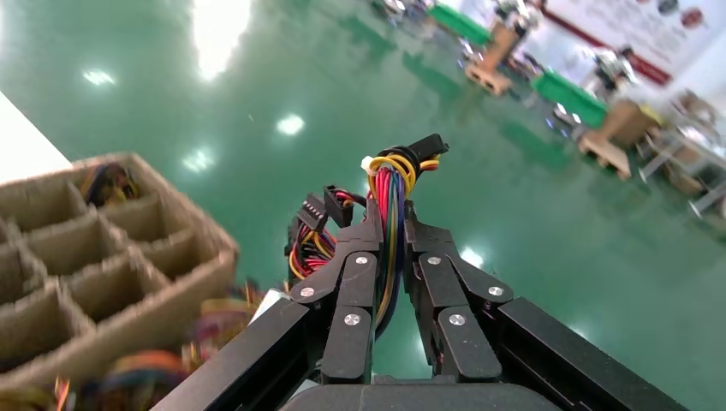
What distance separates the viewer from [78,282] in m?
0.454

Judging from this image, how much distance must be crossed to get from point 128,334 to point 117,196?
0.787ft

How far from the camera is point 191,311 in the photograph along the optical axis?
510 mm

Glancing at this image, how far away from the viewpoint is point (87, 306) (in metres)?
0.481

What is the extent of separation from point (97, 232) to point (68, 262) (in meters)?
0.054

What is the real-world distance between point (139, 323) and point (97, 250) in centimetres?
18.0

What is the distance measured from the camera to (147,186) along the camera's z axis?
1.981 feet

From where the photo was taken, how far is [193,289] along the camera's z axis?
0.497 meters

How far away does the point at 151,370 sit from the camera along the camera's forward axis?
39.7cm

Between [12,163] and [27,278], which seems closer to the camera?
[27,278]

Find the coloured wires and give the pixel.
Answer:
(389, 189)

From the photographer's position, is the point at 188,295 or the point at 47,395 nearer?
the point at 47,395

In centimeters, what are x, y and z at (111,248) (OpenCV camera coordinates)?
(-36.0, 5.6, 52.6)

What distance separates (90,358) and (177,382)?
3.81 inches

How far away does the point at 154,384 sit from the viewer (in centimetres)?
39.5

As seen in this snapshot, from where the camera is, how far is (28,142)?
2.849 ft

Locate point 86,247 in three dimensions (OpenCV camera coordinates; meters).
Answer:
(-0.400, 0.054, 0.529)
